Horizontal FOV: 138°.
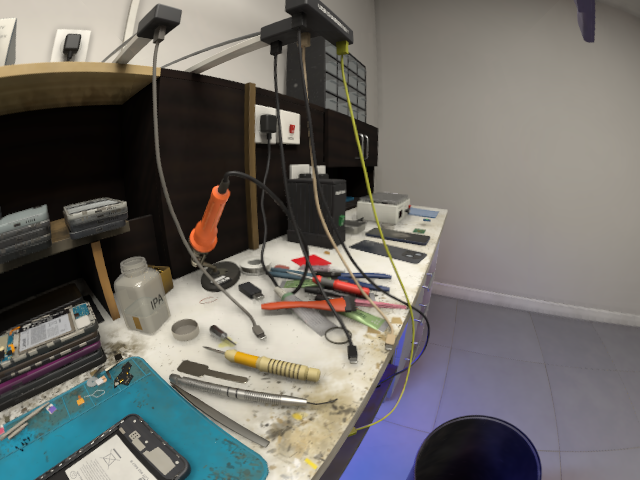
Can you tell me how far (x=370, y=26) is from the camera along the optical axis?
4.842 feet

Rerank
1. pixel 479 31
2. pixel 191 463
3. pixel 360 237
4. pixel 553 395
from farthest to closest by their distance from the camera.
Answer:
pixel 479 31
pixel 553 395
pixel 360 237
pixel 191 463

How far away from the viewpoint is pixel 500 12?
106.4cm

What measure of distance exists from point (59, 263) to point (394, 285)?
625mm

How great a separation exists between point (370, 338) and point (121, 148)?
0.58 metres

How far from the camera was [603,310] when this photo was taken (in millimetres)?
1156

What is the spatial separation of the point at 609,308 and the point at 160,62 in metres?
2.89

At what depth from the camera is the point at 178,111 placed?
35.7cm

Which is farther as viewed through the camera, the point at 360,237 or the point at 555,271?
the point at 555,271

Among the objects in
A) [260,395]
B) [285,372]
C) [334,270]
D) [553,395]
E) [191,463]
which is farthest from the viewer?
[553,395]

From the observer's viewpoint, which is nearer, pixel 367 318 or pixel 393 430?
pixel 367 318

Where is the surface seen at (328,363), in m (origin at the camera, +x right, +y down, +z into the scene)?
(0.008, 0.122, 0.243)

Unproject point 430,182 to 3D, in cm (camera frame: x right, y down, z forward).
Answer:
(77.5, -40.3, 172.7)

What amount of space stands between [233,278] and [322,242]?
0.751 ft

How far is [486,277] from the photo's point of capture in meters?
1.67

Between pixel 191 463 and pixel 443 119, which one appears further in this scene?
pixel 443 119

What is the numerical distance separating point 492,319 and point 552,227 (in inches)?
30.38

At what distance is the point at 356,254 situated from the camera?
54.3 cm

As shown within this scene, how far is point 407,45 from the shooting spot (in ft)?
4.93

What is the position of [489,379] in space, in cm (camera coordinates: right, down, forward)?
(83.7, 68.9, 100.1)

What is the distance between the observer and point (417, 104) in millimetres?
1615

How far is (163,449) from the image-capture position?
0.403 ft

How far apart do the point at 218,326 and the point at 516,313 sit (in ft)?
6.63
